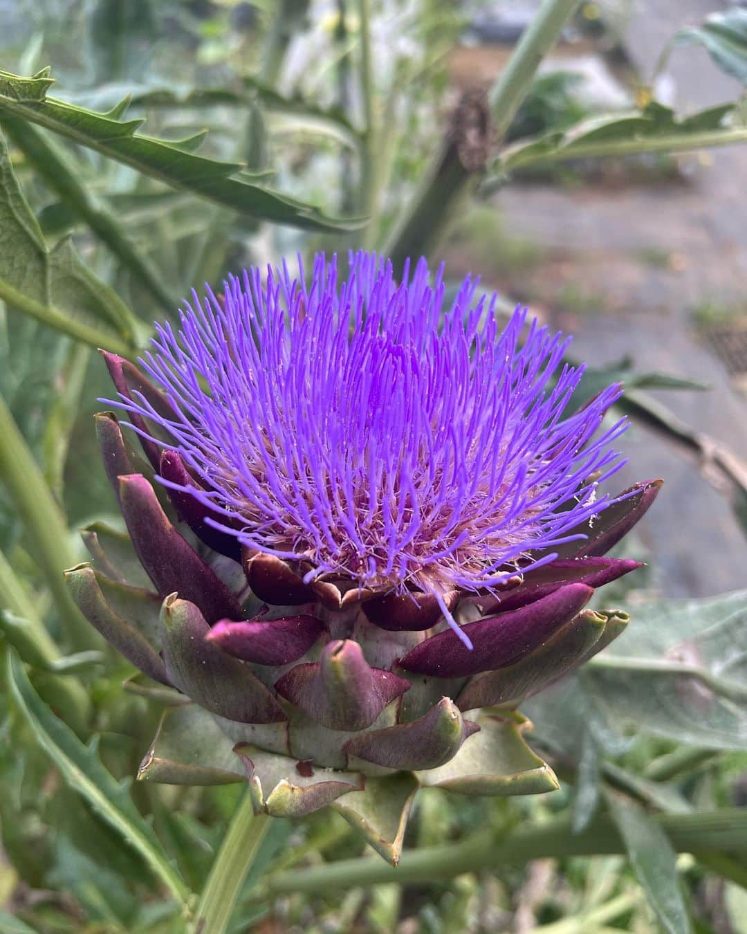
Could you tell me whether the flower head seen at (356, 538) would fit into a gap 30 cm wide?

Yes.

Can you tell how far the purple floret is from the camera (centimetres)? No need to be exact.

27 cm.

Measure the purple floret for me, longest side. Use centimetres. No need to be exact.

11 cm.

